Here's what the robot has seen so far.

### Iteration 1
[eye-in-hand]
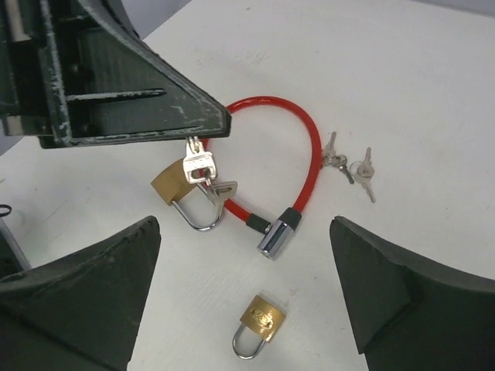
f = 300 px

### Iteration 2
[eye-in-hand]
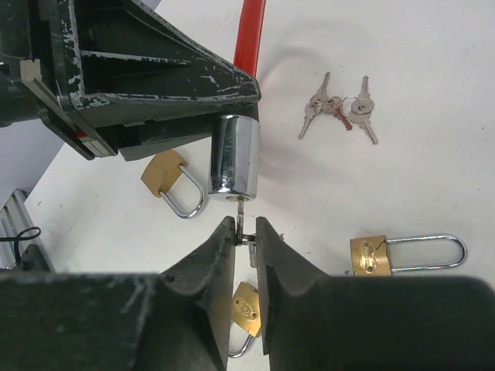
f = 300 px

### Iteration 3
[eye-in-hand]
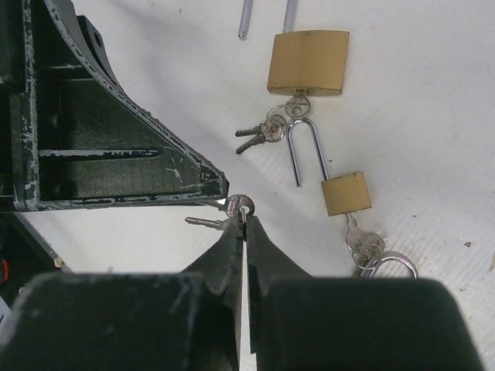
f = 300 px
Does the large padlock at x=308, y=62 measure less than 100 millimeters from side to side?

yep

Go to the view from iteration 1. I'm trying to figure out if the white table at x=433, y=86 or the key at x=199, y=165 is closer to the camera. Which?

Of the white table at x=433, y=86 and the key at x=199, y=165, the camera is closer to the key.

